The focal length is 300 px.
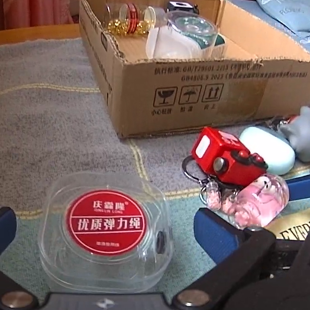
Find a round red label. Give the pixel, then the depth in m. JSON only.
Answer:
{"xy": [106, 229], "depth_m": 0.154}

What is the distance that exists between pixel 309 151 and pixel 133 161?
6.68 inches

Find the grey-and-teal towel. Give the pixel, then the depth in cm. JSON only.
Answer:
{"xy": [28, 119], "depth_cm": 25.9}

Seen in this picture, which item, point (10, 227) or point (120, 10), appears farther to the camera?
point (120, 10)

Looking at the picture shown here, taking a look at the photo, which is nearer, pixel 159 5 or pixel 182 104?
pixel 182 104

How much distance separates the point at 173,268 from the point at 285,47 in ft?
1.04

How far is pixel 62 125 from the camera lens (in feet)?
0.86

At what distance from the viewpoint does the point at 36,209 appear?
198 mm

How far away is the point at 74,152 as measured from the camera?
240 mm

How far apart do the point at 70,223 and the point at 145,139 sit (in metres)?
0.13

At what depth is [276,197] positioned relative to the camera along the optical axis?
0.21 meters

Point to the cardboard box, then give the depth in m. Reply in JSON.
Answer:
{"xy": [213, 96], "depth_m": 0.267}

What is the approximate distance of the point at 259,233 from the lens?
0.10 m

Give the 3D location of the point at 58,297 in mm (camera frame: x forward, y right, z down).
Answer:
(59, -20, 32)

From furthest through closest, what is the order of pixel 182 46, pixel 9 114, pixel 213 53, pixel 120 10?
1. pixel 120 10
2. pixel 213 53
3. pixel 182 46
4. pixel 9 114

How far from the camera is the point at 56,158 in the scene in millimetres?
233

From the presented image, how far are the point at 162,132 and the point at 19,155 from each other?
0.13 m

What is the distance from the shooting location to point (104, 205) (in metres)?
0.17

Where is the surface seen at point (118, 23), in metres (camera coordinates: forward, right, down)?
(0.389, -0.047, -0.183)

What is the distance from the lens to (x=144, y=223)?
16.2cm
